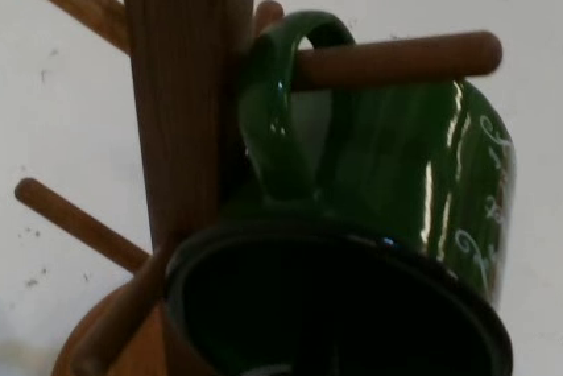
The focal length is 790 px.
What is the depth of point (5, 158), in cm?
47.6
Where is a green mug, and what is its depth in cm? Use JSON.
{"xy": [360, 236], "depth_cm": 17.4}
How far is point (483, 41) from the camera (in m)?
0.162
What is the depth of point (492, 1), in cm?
60.8
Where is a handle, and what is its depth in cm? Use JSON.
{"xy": [264, 102], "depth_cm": 17.2}
